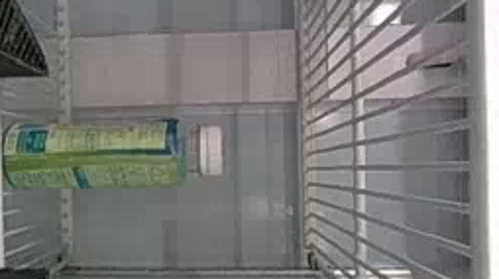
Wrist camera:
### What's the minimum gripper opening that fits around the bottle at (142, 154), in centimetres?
My estimate is 5.1 cm.

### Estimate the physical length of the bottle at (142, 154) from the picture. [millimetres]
Maybe 172 mm.

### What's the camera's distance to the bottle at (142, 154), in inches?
I'd estimate 13.1 in.

